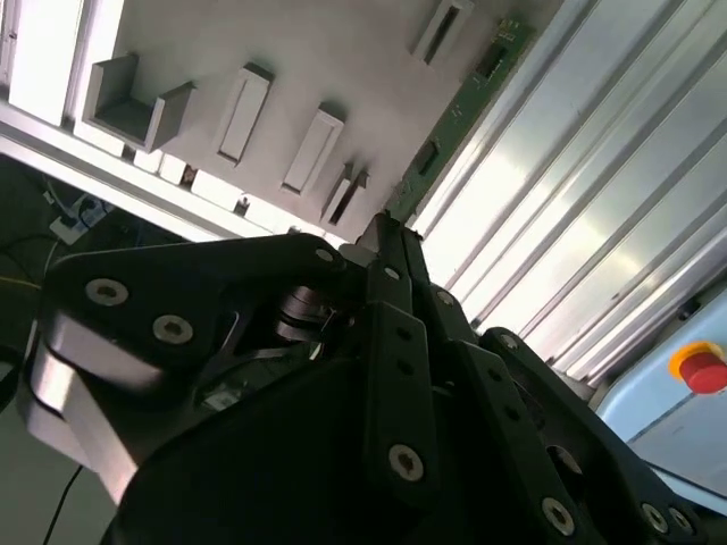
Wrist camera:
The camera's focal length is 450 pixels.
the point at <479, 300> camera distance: 347 millimetres
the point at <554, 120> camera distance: 275 millimetres
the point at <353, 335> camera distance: 101 millimetres
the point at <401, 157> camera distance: 283 millimetres
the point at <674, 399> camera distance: 348 millimetres
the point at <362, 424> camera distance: 70 millimetres
